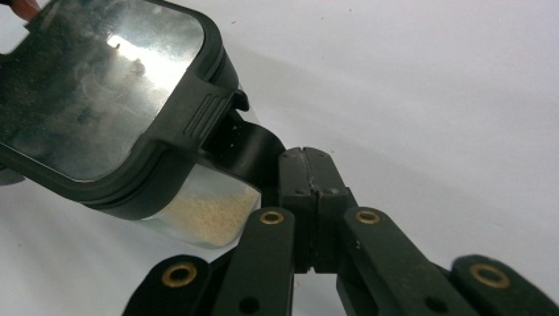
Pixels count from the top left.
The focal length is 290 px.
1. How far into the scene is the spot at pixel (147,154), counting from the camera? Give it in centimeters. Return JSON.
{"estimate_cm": 8.6}
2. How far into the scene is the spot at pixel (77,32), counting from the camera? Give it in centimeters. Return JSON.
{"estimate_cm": 10.0}
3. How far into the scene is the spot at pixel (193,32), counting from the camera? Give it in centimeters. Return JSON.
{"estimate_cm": 9.4}
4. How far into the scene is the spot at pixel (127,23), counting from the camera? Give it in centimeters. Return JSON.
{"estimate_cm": 9.8}
